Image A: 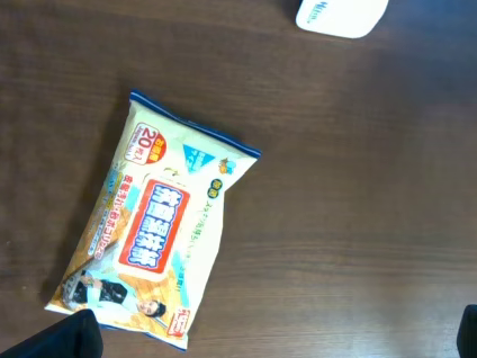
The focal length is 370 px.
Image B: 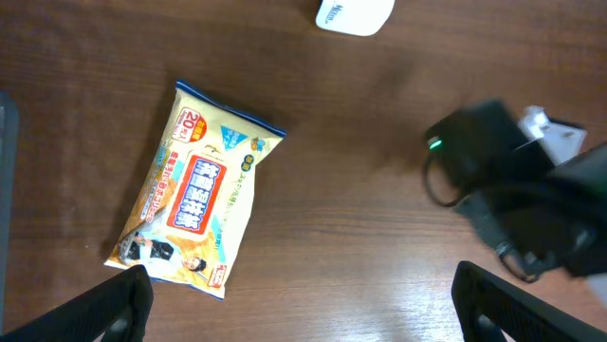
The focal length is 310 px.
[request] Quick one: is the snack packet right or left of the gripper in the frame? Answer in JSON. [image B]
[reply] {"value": "left"}
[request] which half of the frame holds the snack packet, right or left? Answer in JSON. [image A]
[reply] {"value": "left"}
